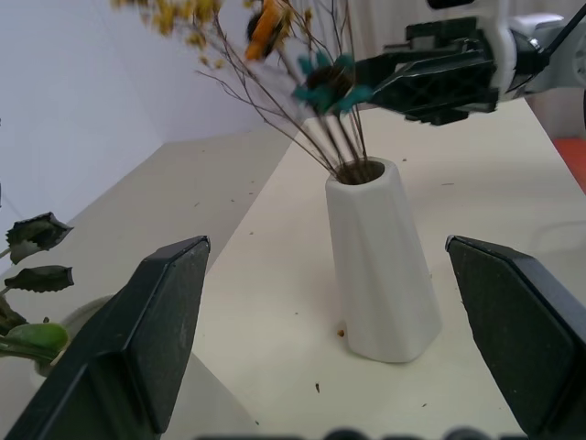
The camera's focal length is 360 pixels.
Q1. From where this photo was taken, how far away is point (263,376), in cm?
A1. 28.3cm

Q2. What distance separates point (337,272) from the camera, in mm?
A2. 240mm

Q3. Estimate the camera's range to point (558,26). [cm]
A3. 23.8cm

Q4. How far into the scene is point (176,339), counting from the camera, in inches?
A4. 3.0in

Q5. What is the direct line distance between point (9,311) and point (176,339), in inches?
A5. 4.8in

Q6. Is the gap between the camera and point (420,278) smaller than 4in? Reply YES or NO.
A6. NO

